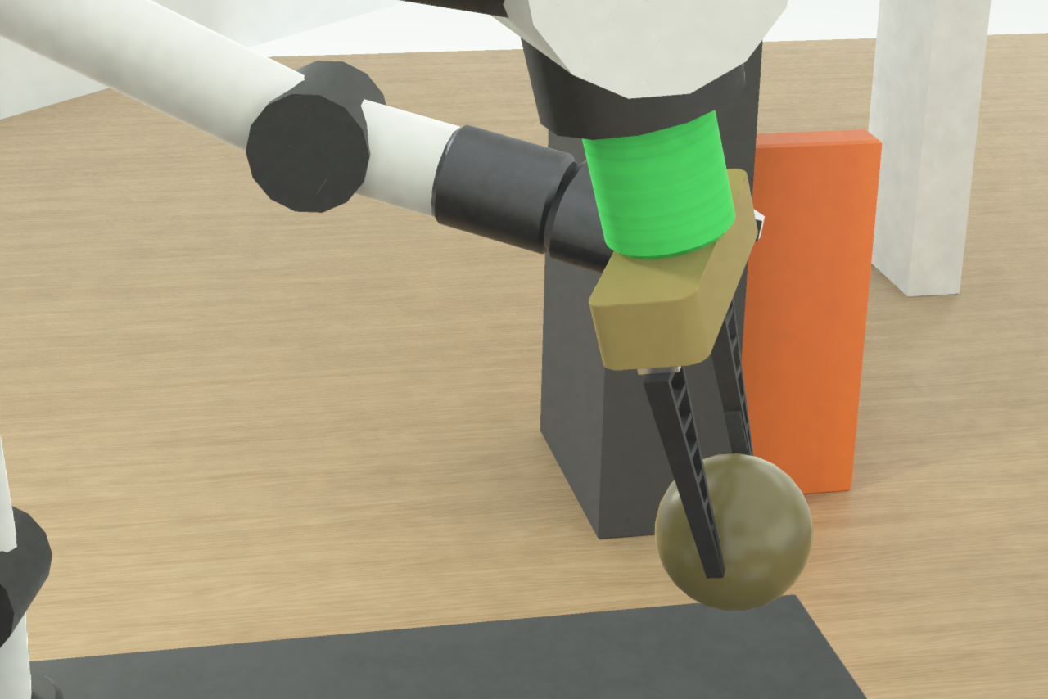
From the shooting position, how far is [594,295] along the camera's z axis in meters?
0.787

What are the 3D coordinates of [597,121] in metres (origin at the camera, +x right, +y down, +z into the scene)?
(0.027, -0.084, 0.764)

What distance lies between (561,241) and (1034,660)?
188.3cm

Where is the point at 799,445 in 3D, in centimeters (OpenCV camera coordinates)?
(41.1, 14.4, 310.2)

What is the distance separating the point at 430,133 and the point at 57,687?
385mm

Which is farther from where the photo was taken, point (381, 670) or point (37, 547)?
point (381, 670)

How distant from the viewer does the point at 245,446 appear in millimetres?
3256

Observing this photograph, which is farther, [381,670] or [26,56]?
[26,56]

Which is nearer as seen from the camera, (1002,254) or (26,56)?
(1002,254)

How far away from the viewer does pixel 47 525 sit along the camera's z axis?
117.73 inches

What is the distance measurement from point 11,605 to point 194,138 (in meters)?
3.828

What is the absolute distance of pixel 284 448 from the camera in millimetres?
3251

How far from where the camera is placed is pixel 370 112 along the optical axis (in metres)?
1.023

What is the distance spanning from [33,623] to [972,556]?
4.286ft

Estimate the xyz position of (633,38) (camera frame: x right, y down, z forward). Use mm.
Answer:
(38, -109, 726)

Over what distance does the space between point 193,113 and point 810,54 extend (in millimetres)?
4825

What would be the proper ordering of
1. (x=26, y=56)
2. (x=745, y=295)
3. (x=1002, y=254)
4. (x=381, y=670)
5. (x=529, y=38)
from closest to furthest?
(x=529, y=38)
(x=381, y=670)
(x=745, y=295)
(x=1002, y=254)
(x=26, y=56)

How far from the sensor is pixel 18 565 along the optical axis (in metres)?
1.087

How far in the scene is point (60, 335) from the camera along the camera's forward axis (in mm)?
3666

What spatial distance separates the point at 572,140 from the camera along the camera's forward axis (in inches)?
117.70

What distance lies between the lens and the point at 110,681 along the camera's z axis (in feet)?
3.994

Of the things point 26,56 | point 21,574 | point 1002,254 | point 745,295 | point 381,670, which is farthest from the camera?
point 26,56

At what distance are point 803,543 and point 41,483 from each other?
94.83 inches
